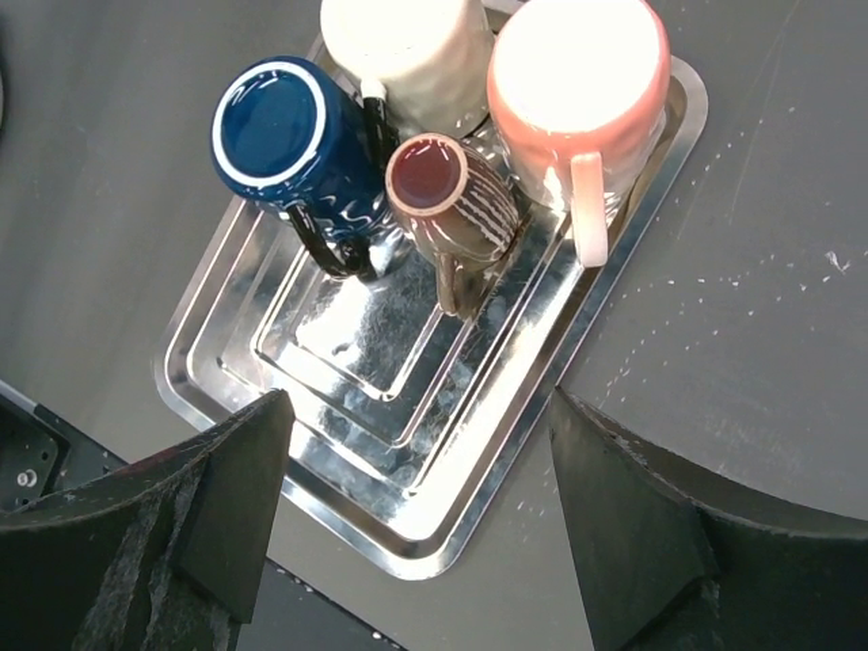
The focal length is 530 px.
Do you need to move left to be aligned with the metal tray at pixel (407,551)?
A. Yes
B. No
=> A.
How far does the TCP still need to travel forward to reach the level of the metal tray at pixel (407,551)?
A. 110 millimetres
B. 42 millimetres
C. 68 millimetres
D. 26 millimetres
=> D.
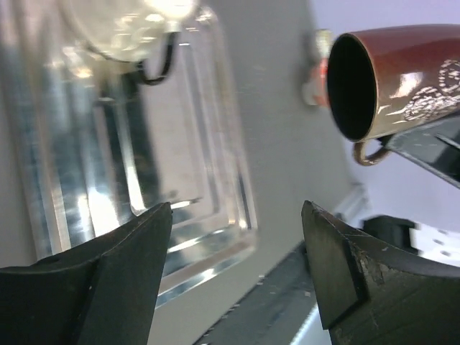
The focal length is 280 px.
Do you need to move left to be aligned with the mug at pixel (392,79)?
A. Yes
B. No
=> B.
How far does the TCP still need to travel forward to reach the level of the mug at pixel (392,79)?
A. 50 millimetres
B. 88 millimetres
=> A.
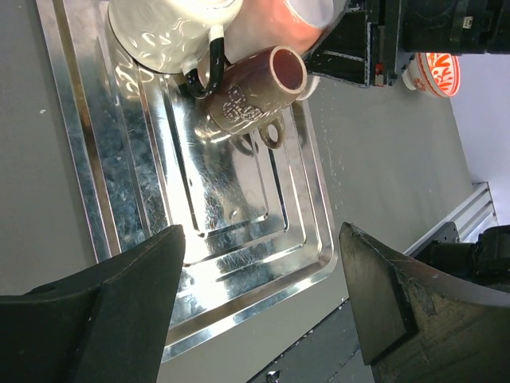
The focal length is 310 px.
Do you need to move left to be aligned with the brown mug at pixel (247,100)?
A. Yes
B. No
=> A.
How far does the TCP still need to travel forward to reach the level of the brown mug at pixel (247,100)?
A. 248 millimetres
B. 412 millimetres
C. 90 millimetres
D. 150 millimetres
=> D.
